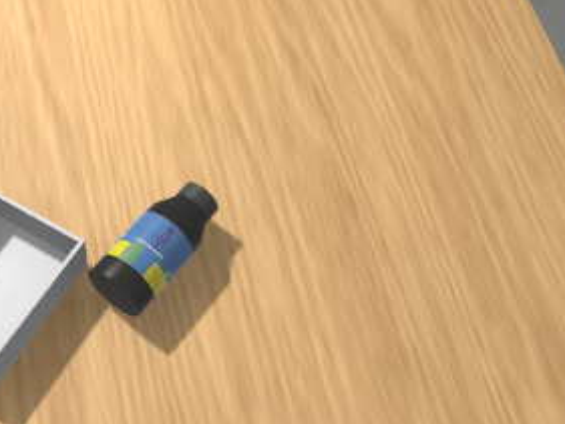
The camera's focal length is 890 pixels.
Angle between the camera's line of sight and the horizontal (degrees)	61
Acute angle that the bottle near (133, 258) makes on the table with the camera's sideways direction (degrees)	55
